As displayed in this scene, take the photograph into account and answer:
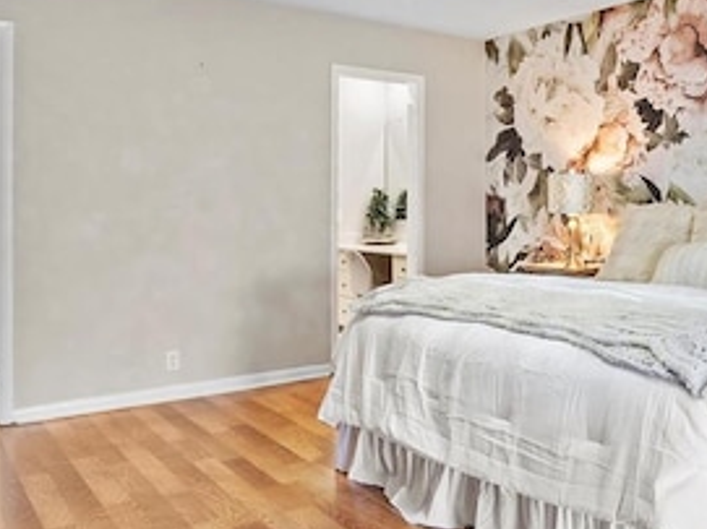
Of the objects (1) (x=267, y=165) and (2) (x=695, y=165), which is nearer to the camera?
(2) (x=695, y=165)

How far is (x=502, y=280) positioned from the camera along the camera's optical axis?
376 cm

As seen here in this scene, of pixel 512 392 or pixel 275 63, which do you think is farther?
pixel 275 63

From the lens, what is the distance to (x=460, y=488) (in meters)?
2.82

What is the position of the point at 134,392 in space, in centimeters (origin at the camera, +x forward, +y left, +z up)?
(495, 119, -72)

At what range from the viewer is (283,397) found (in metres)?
4.97

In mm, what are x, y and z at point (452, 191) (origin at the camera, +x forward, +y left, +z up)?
(5919, -776, 560)

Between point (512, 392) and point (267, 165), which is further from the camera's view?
point (267, 165)

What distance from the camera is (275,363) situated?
534 cm

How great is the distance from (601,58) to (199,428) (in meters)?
3.33

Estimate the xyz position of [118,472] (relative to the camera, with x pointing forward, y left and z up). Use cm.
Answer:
(373, 95, -89)

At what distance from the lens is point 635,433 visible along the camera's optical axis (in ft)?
6.63

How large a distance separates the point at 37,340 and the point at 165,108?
1452mm

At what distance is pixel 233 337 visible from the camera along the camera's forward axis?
520cm

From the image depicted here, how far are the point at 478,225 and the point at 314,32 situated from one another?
1908mm

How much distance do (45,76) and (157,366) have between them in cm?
173

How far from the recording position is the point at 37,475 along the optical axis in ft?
12.4

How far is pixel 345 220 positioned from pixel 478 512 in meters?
4.39

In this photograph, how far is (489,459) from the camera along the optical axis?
8.32 feet

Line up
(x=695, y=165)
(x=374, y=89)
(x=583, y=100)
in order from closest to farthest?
(x=695, y=165), (x=583, y=100), (x=374, y=89)

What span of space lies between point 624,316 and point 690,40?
2556 mm

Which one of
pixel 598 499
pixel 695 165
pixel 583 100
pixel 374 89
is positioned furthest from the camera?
pixel 374 89

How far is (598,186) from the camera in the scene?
4.98 metres
